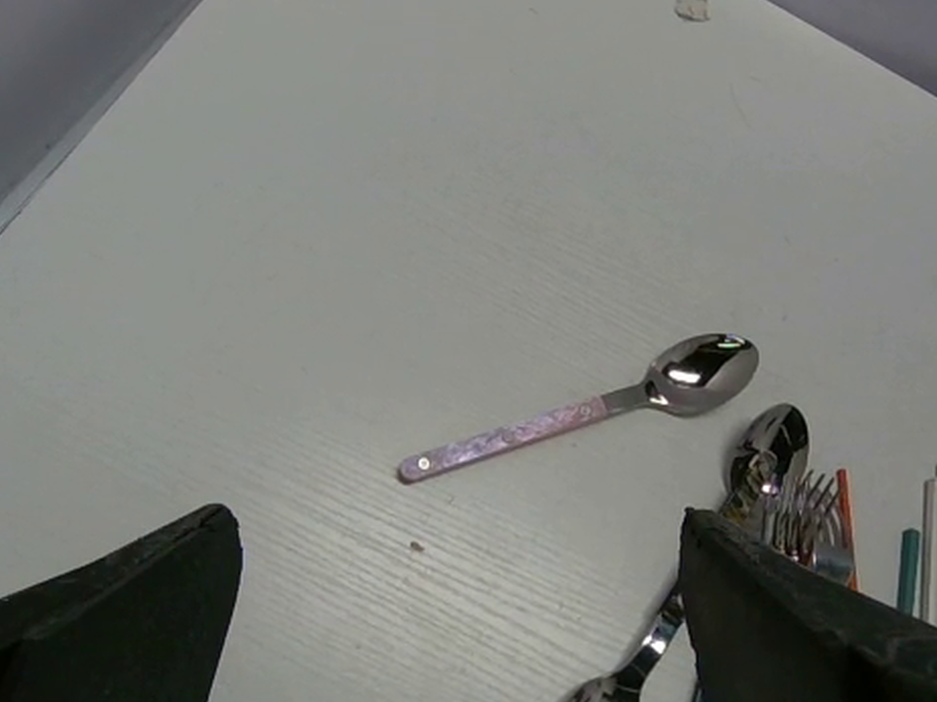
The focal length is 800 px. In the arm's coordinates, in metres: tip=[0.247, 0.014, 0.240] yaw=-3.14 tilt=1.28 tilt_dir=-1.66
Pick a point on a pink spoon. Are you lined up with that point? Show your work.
Pink spoon: at (571, 419)
Going straight down, the gripper lands at: (333, 659)
Offset right in the picture ≈ 0.114 m
Offset up in the picture ≈ 0.125 m
Picture right, in the arm's axes = (cos(yaw), sin(yaw)) = (cos(-3.14), sin(-3.14)) = (-1.000, -0.002)
Picture up, in the arm's axes = (-sin(yaw), cos(yaw)) = (0.002, -1.000)
Move = offset right × picture right + offset up × picture up = 0.114 × (-1.000, -0.002) + 0.125 × (0.002, -1.000) = (-0.114, -0.125) m
Target = tip + move = (0.247, 0.014) + (-0.114, -0.125) = (0.133, -0.111) m
Distance to move = √((-0.114)² + (-0.125)²) = 0.169 m
Lined up (within 0.02 m)? 0.169 ≥ 0.02, so no
